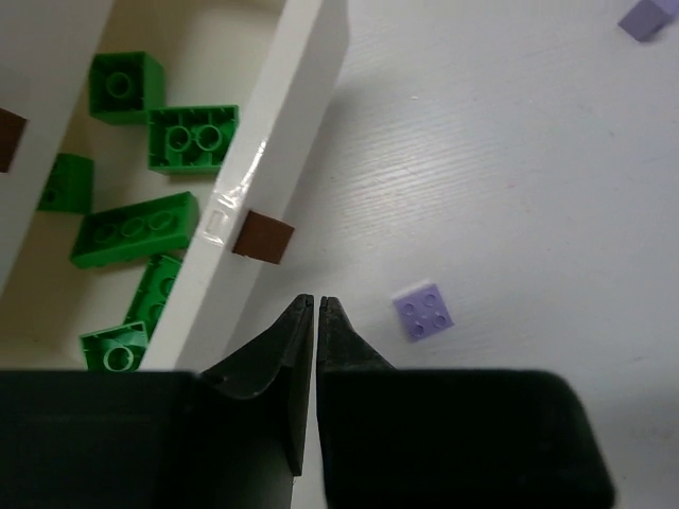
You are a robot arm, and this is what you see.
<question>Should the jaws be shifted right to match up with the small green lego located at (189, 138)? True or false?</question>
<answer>false</answer>
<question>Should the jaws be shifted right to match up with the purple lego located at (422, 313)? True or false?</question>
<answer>true</answer>
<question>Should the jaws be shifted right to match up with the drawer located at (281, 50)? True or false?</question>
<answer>false</answer>
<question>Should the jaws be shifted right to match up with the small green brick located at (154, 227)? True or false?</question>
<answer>false</answer>
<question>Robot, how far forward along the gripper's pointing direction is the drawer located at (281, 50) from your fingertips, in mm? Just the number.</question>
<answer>84</answer>
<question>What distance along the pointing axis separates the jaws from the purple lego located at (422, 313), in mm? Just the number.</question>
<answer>71</answer>
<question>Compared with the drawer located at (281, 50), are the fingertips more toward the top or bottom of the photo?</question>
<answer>bottom</answer>
